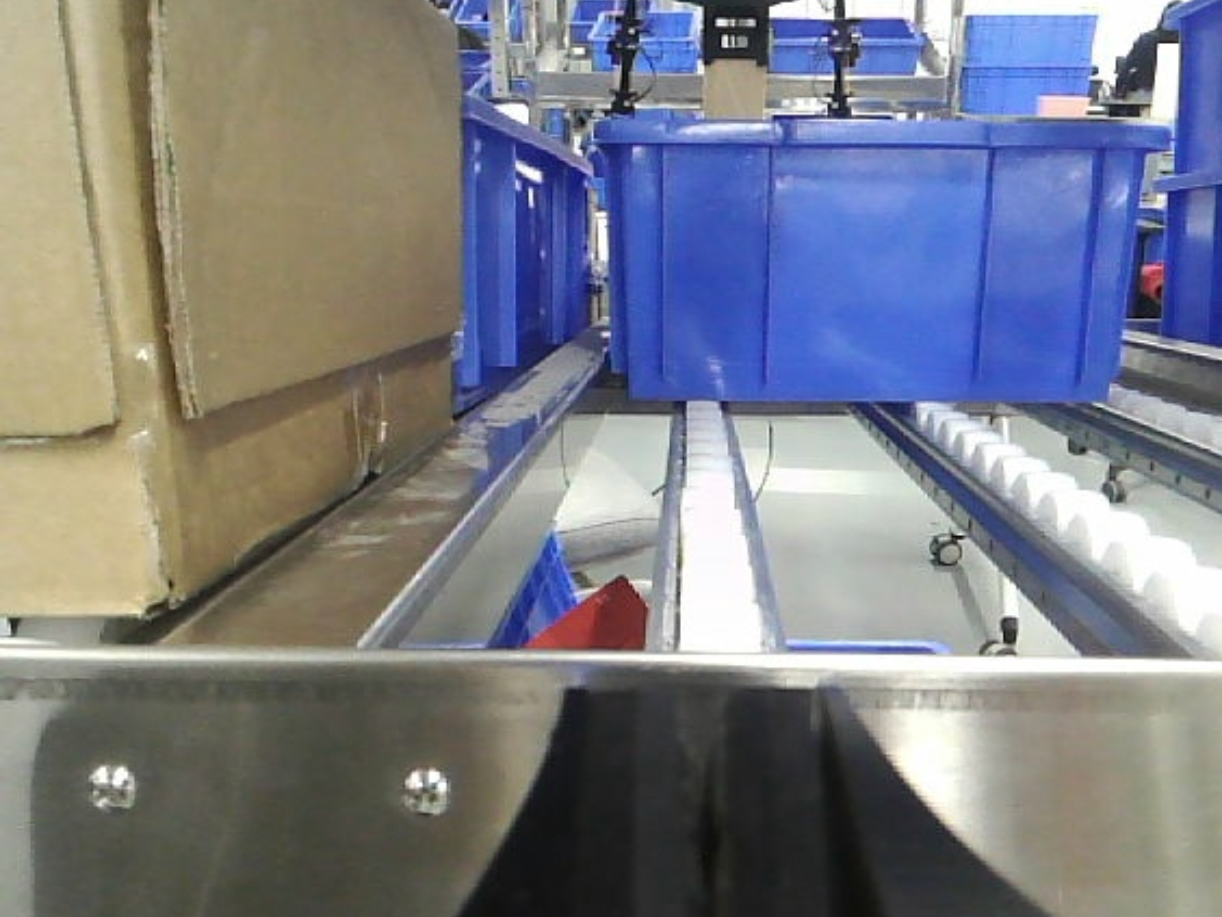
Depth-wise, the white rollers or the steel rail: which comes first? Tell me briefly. Closer: the steel rail
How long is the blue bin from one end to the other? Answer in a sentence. I make the blue bin about 321 mm.
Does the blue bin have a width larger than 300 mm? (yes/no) no
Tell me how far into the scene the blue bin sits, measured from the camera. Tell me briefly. Approximately 667 mm.
